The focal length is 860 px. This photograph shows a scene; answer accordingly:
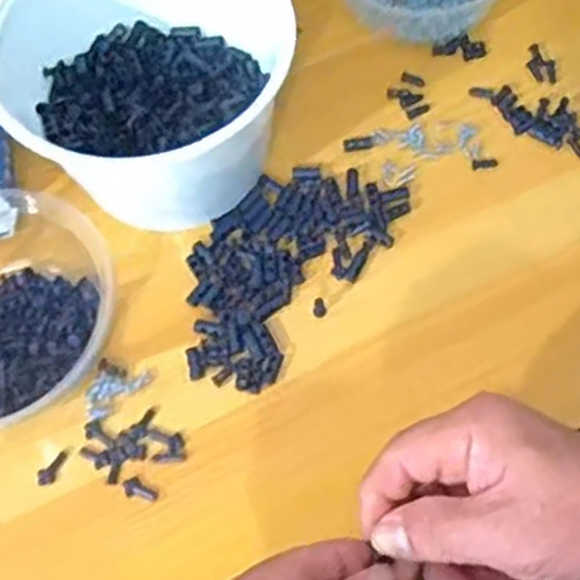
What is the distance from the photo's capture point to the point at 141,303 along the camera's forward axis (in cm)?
52.1

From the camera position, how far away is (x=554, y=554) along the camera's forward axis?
330mm

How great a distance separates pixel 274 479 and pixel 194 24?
28.6 cm

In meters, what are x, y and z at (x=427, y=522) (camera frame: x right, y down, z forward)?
(0.057, 0.095, 0.356)

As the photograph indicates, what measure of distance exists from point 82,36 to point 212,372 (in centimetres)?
22.4

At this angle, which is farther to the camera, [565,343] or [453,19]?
[453,19]

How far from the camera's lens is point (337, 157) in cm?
54.9

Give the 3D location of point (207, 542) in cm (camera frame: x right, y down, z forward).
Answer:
(-4.3, 13.2, 46.6)

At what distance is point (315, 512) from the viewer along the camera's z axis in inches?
18.16

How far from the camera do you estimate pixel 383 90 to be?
1.858 feet

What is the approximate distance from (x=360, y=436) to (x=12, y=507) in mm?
190

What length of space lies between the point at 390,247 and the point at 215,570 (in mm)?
206

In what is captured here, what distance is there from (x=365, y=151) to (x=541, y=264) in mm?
133

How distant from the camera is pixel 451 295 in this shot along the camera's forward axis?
504 mm

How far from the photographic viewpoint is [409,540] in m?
0.360

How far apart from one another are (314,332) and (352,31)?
0.216 metres

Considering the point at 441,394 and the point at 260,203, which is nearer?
the point at 441,394

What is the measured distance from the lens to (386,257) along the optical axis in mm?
518

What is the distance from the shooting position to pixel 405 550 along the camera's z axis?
361mm

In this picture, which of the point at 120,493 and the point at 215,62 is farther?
the point at 215,62

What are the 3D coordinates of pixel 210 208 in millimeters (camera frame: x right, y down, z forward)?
(-48, -51, 533)
